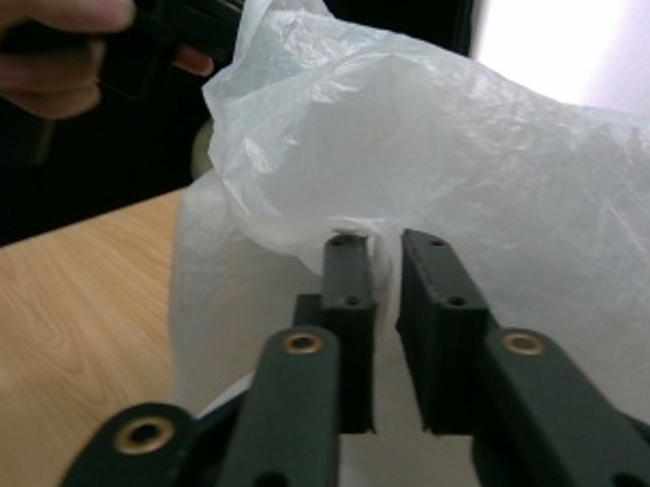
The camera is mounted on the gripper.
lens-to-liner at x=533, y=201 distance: 11.3 cm
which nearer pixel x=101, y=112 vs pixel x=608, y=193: pixel x=608, y=193
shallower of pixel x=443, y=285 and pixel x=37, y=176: pixel x=443, y=285
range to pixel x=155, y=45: 17.6 cm
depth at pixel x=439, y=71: 12.5 cm
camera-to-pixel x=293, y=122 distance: 11.6 cm
